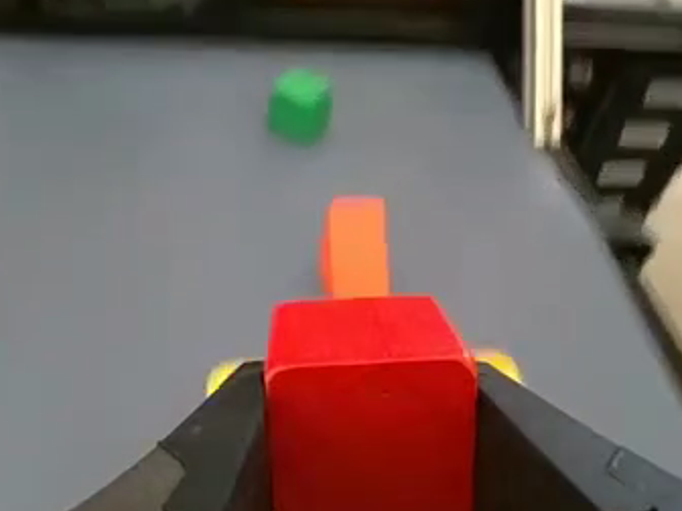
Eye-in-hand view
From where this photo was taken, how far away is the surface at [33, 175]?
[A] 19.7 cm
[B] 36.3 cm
B
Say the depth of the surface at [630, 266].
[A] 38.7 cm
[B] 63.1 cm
A
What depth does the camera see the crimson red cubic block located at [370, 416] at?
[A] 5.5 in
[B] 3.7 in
B
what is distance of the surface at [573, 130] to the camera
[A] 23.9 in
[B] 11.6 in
A
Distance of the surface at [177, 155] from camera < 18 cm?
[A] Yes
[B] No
B
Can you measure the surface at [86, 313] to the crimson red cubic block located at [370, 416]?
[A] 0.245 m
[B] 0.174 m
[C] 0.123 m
A
